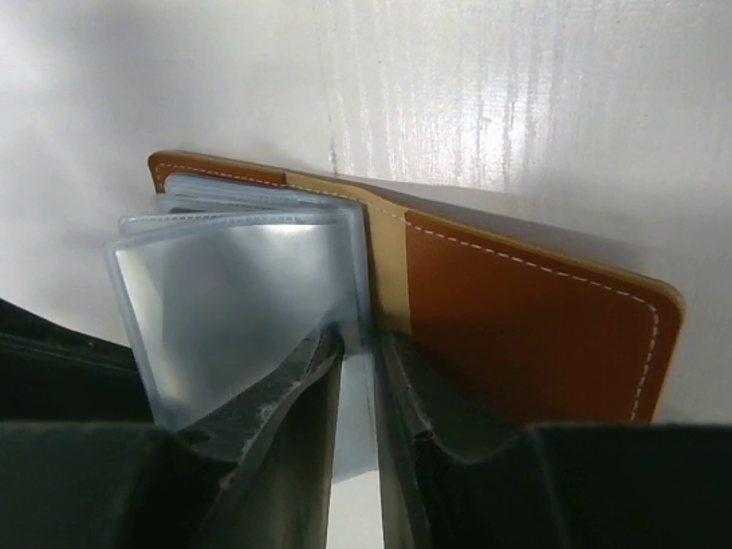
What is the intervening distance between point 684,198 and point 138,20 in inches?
6.01

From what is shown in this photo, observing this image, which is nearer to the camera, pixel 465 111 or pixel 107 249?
pixel 465 111

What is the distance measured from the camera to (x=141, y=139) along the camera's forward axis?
18.2 cm

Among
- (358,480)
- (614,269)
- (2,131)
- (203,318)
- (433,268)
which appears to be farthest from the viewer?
(2,131)

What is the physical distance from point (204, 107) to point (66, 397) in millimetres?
93

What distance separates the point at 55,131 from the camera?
0.213 meters

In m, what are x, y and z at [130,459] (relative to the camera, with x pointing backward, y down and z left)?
(-0.032, 0.011, 0.014)

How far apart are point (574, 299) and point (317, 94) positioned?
0.255 feet

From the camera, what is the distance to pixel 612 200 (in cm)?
10.1

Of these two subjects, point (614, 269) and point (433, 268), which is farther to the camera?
point (433, 268)

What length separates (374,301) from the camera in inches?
5.74

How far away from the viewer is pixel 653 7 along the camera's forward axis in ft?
0.277

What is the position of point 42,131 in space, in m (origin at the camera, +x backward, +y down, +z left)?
(-0.219, -0.060, 0.136)

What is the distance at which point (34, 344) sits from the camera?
13.8cm

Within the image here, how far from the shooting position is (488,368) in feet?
0.430

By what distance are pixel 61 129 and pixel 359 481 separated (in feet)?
0.598

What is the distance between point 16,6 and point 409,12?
16.3 cm

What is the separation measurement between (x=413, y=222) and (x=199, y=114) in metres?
0.079

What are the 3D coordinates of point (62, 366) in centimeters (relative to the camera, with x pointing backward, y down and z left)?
(-14.1, 2.5, 8.2)

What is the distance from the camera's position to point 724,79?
8.3 centimetres

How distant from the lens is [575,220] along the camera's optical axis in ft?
0.352

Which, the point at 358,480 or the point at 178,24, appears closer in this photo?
the point at 178,24

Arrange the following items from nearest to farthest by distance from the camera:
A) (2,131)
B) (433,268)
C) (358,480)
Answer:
(433,268), (358,480), (2,131)
